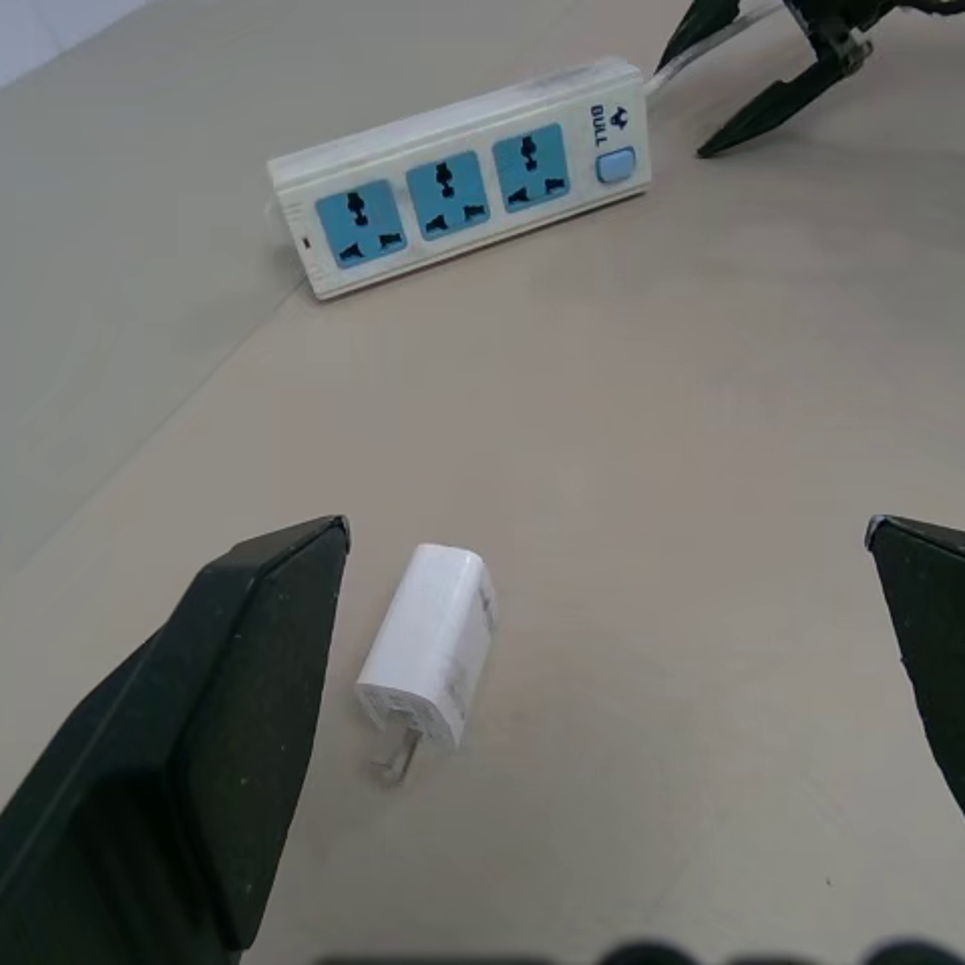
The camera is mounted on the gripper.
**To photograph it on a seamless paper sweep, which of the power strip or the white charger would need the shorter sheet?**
the white charger

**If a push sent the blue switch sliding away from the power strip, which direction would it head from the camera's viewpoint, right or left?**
right

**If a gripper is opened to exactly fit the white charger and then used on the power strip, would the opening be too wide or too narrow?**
too narrow

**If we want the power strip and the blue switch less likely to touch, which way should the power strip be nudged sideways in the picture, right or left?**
left

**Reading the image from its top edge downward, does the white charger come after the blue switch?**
yes

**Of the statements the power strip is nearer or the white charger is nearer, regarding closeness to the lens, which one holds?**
the white charger is nearer

